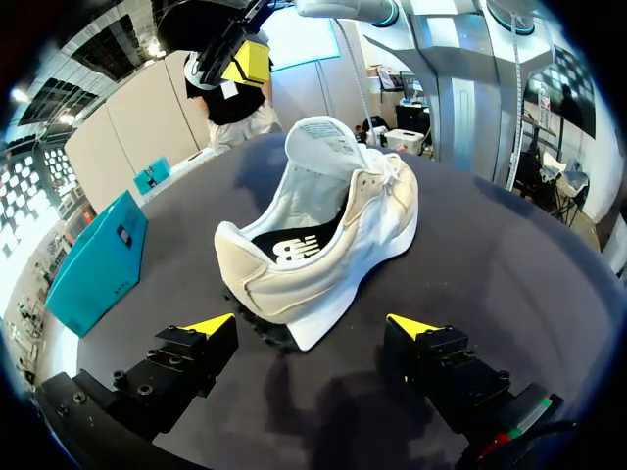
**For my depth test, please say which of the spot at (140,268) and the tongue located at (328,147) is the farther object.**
The spot at (140,268), I'd say.

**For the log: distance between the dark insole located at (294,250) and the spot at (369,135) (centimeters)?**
Roughly 262.1 cm.

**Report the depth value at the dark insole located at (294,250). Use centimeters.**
It's roughly 17.7 cm from the lens.

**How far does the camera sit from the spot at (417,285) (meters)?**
0.193 m, roughly.

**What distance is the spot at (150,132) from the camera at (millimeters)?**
Around 1413 mm.

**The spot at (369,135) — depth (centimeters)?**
Around 231.2 cm.

